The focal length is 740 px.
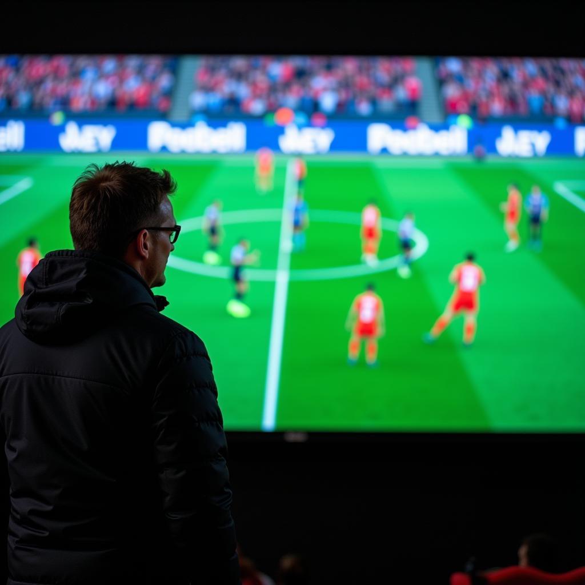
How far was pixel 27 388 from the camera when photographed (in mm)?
1667

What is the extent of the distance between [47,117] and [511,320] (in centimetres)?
343

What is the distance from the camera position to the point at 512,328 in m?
5.09

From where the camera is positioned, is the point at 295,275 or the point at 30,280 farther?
the point at 295,275

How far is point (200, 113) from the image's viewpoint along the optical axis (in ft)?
17.0

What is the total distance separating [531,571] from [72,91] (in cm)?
398

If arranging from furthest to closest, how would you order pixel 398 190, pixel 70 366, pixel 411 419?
pixel 398 190
pixel 411 419
pixel 70 366

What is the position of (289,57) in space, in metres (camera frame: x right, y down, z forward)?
(-0.02, -1.50, 4.71)

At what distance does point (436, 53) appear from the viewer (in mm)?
4613

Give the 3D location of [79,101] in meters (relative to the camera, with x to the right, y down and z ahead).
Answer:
(-1.43, -1.28, 4.95)

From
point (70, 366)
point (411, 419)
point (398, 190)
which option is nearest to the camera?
point (70, 366)

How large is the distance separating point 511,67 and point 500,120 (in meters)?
0.38

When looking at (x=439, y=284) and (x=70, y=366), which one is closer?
(x=70, y=366)

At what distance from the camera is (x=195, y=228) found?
607cm

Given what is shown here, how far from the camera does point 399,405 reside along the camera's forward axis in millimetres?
4754

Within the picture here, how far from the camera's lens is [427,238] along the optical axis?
17.5ft

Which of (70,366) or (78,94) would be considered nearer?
(70,366)

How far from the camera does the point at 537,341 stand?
495 centimetres

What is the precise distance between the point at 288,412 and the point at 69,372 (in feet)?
10.7

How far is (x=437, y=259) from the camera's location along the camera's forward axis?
17.5 feet

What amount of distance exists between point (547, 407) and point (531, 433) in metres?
0.21

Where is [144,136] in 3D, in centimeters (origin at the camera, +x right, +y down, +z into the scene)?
(-102, -108, 510)

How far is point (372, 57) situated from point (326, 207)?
61.4 inches
